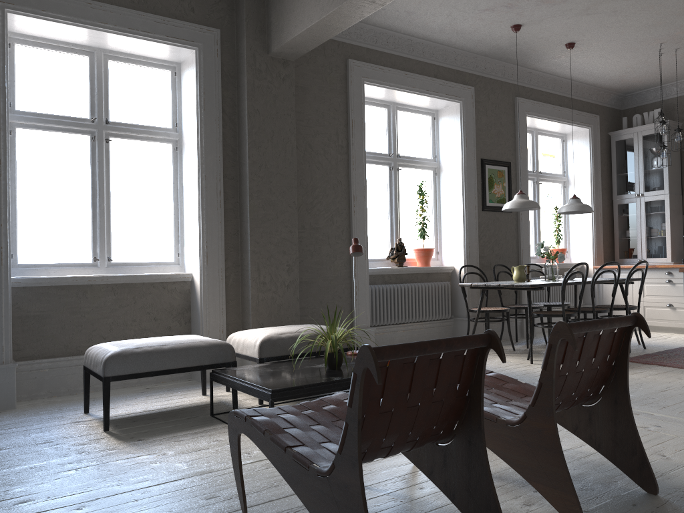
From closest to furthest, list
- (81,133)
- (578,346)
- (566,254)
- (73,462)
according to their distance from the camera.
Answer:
(578,346) < (73,462) < (81,133) < (566,254)

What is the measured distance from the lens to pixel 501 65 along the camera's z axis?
7.05m

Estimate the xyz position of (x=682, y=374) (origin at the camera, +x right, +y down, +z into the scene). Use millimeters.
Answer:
(2526, 946, 4748)

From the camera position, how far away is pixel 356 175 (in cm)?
585

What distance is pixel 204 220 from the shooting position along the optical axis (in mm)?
4924

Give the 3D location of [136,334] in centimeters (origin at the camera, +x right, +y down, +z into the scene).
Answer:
(-188, 63, 481)

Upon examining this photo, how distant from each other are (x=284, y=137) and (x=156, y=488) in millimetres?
3366

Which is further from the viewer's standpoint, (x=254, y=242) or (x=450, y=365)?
(x=254, y=242)

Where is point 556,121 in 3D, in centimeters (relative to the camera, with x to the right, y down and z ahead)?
(250, -179, 781)

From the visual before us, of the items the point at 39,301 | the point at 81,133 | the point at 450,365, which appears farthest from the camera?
the point at 81,133

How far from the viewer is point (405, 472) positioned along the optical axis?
8.66 ft

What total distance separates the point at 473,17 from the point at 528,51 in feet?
4.12

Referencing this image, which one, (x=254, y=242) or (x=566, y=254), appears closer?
(x=254, y=242)

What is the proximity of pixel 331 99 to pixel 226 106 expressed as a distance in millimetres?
1106

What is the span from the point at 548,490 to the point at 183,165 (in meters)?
4.16

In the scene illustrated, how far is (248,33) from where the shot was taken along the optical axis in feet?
16.5

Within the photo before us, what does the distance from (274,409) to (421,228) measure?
4.59 metres

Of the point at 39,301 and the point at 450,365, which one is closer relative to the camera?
the point at 450,365

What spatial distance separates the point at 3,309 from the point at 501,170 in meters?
5.33

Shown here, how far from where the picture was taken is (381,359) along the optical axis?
1626mm

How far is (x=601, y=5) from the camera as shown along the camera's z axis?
217 inches

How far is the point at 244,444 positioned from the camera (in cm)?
313

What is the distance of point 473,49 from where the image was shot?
655 centimetres
